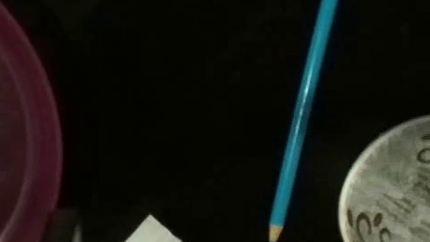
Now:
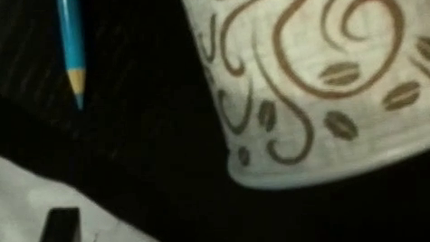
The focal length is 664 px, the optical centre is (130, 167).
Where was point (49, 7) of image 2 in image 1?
[269, 179]
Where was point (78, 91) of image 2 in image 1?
[272, 240]
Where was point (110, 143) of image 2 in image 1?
out of view
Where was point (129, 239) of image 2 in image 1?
out of view
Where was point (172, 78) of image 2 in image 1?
out of view
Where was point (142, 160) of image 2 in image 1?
out of view
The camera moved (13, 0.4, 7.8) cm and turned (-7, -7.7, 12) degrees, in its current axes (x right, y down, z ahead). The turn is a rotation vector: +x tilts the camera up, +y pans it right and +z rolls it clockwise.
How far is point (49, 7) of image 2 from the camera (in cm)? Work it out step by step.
Same point in image 1: (269, 179)
Lens distortion: small
Without the rotation = (269, 179) rotated by (7, 7.7, -12) degrees = (357, 57)
Disparity in x = 357 − 49 = 308 px
Pixels from centre = 357 − 130 = 227 px
Depth = (focal length × move right − pixels from centre × move ahead) ÷ disparity = (664 × 13 − 227 × 7.8) ÷ 308 = (8632 − 1770.6) ÷ 308 = 6861.4 ÷ 308 = 22.3 cm
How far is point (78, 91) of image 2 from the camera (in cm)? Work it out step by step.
Same point in image 1: (272, 240)
Lens distortion: small
Without the rotation = (272, 240) rotated by (7, 7.7, -12) degrees = (372, 119)
Disparity in x = 372 − 78 = 294 px
Pixels from centre = 372 − 130 = 242 px
Depth = (focal length × move right − pixels from centre × move ahead) ÷ disparity = (664 × 13 − 242 × 7.8) ÷ 294 = (8632 − 1887.6) ÷ 294 = 6744.4 ÷ 294 = 22.9 cm
